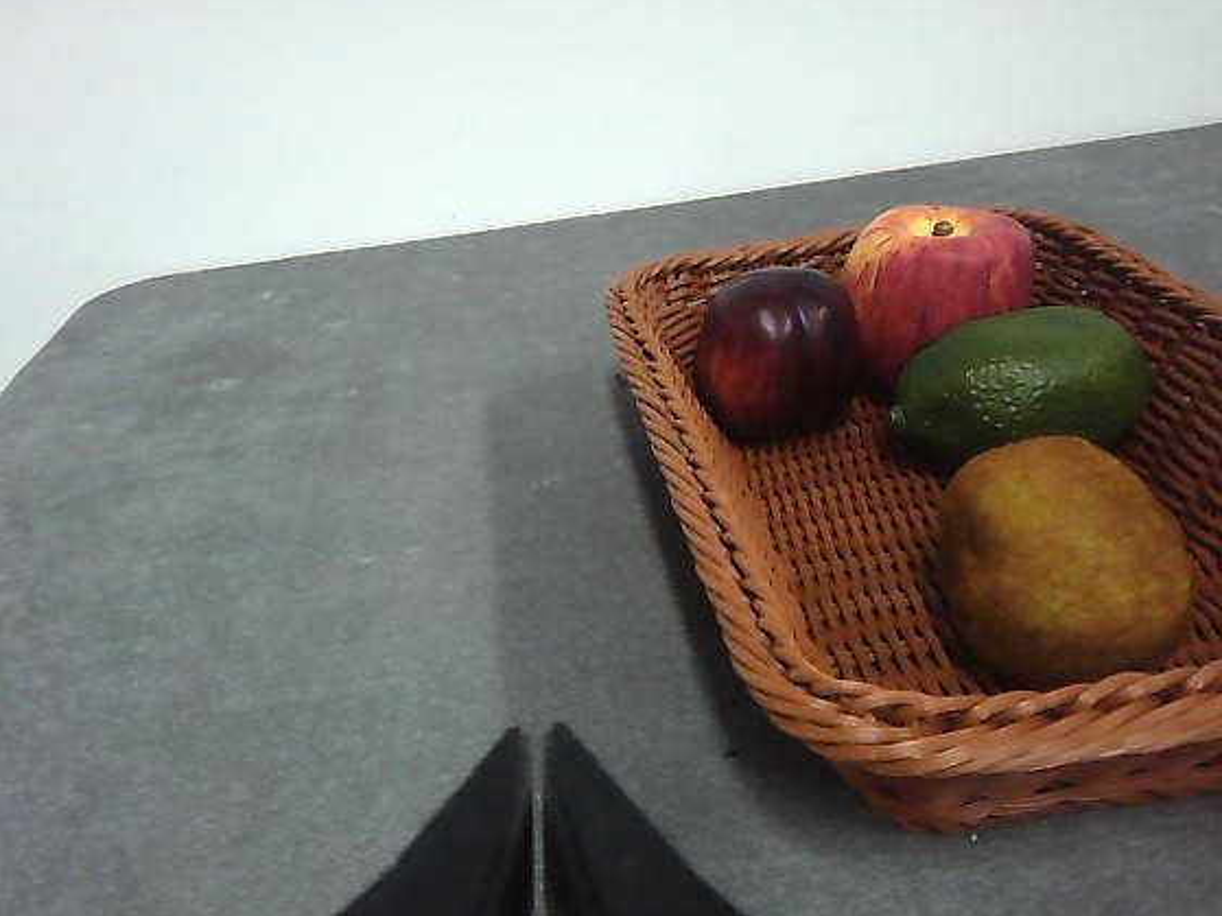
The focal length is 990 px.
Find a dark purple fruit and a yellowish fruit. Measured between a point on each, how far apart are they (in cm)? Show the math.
Dark purple fruit: pixel (779, 353), depth ~ 35.5 cm
Yellowish fruit: pixel (1063, 560), depth ~ 24.0 cm
Difference in the image plane ~ 8.0 cm
Depth difference = 35.5 - 24.0 = 11.5 cm
Distance = sqrt(difference in the image plane**2 + depth difference**2) = sqrt(8.0**2 + 11.5**2) = 14.0 cm
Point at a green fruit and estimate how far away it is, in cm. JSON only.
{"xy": [1024, 379], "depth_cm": 31.8}
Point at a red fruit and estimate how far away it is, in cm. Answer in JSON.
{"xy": [938, 278], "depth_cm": 35.5}
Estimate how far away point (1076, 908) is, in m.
0.221
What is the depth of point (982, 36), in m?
0.666
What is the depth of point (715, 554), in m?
0.250
